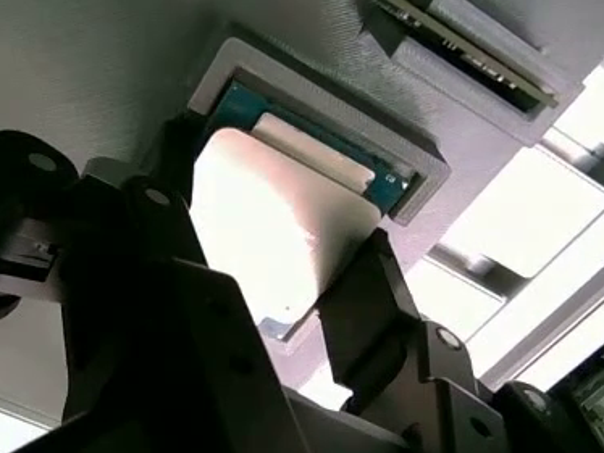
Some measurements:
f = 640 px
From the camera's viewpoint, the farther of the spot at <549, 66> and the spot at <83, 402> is the spot at <549, 66>.
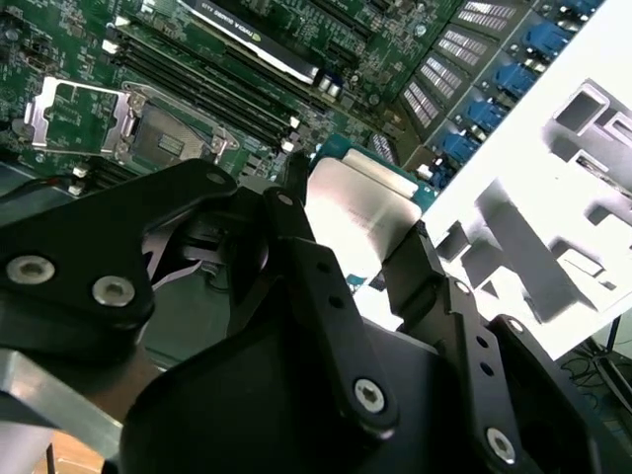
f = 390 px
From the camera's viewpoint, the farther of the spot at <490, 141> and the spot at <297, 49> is the spot at <297, 49>.
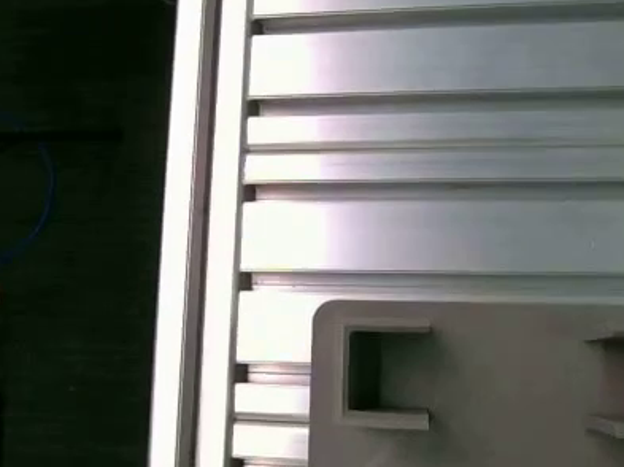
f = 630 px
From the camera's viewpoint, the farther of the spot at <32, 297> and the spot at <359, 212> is the spot at <32, 297>.
